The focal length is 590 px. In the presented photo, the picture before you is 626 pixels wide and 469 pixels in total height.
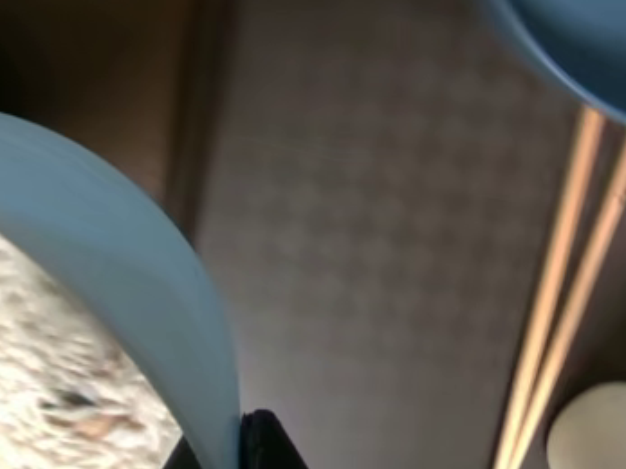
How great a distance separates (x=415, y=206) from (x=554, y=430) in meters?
0.128

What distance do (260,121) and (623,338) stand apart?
191 mm

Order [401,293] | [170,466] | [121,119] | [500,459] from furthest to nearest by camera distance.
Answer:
[500,459] > [401,293] > [121,119] > [170,466]

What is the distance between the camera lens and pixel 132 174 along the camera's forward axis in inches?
8.58

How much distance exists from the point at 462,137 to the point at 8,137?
0.191 m

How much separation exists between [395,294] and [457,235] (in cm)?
3.5

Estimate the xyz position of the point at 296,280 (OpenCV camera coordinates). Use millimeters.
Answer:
(-7, 19, 242)

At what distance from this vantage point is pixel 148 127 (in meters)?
0.215

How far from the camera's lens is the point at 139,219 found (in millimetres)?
97

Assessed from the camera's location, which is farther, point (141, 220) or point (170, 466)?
point (141, 220)

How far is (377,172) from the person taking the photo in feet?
0.781

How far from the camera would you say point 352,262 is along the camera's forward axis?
0.806 feet

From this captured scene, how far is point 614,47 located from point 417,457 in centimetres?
18.8

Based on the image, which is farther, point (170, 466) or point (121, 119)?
point (121, 119)

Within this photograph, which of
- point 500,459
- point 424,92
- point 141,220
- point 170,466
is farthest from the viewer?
point 500,459

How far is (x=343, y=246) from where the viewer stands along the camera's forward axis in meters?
0.243

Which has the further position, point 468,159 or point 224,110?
point 468,159

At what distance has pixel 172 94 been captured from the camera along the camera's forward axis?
214mm

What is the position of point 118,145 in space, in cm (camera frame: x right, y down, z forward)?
(-7.4, -3.4, 21.4)

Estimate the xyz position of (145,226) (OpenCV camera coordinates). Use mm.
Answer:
(-28, -1, 96)

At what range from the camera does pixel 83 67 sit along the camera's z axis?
203 mm

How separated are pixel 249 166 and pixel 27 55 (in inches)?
3.57

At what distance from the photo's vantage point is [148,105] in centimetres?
21.3
